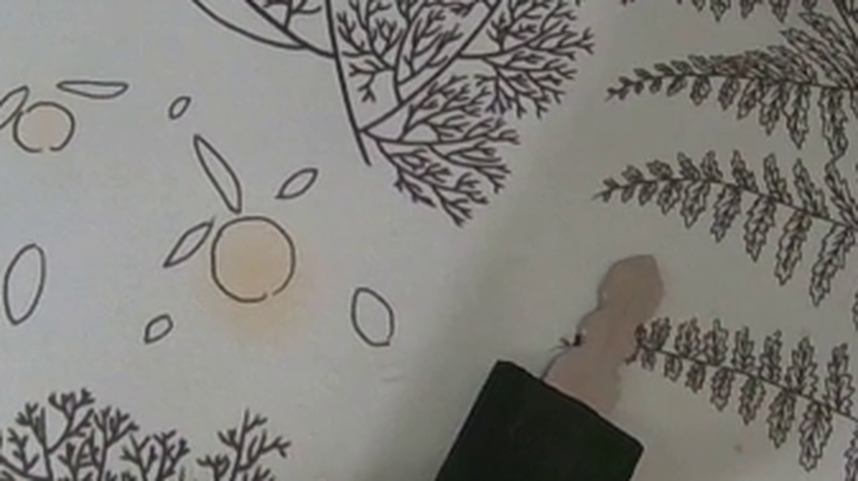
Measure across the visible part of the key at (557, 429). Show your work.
Physical size ≈ 1.8 cm
Edges: (481, 392), (634, 468)
Apparent size = √((634 − 481)² + (468 − 392)²) = 171 px
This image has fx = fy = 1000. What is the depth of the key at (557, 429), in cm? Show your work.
Depth = focal length × physical size ÷ apparent size = 1000 × 1.8 ÷ 171 = 10.5 cm
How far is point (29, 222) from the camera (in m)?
0.100
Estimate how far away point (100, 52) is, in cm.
10.6
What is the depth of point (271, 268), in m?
0.103
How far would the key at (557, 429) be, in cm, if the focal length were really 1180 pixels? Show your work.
Depth = focal length × physical size ÷ apparent size = 1180 × 1.8 ÷ 171 = 12.4 cm
